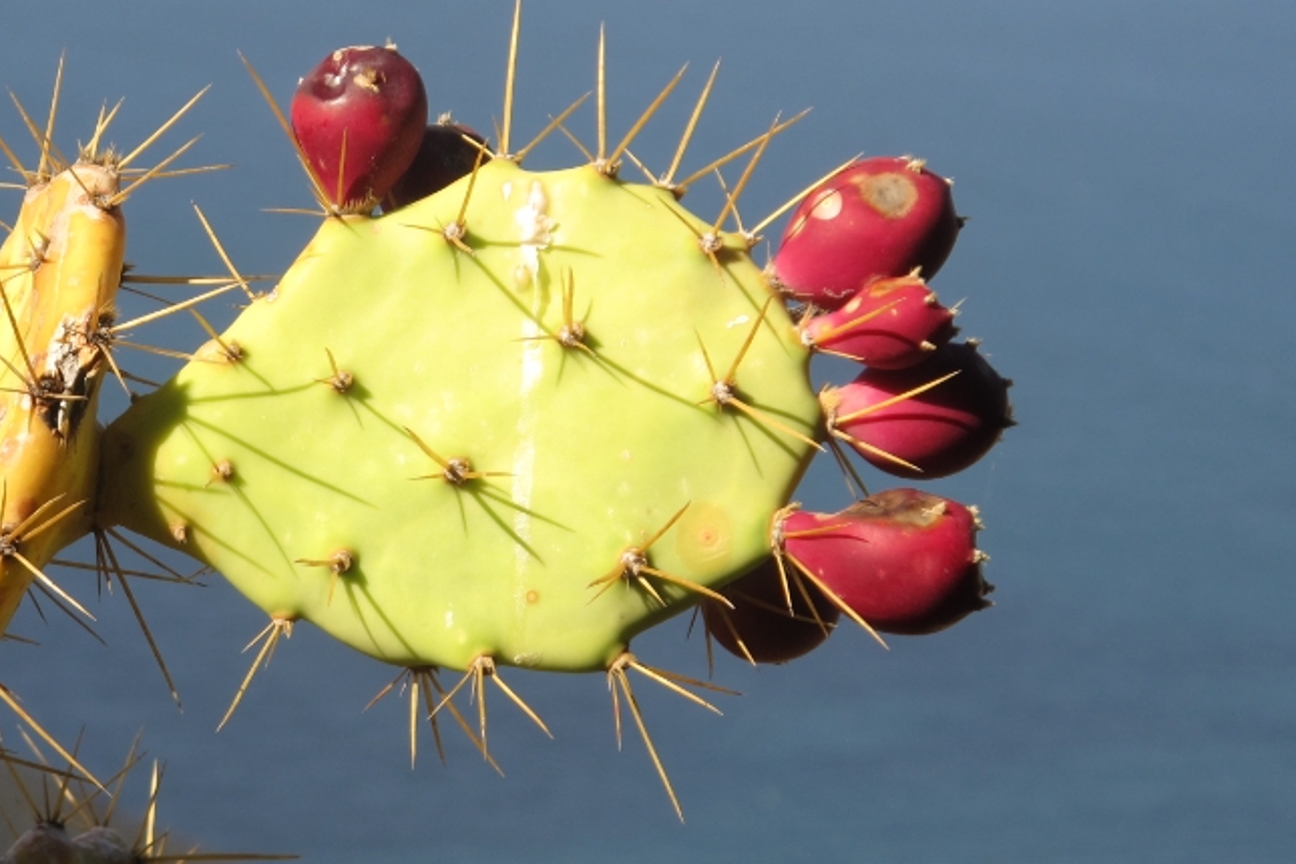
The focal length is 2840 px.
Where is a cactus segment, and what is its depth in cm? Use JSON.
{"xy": [485, 426], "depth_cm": 79.5}
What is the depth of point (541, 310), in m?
0.80
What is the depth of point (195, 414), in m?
0.80
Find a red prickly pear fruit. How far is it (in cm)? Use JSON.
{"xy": [895, 559], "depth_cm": 75.6}
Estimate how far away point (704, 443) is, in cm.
78.9
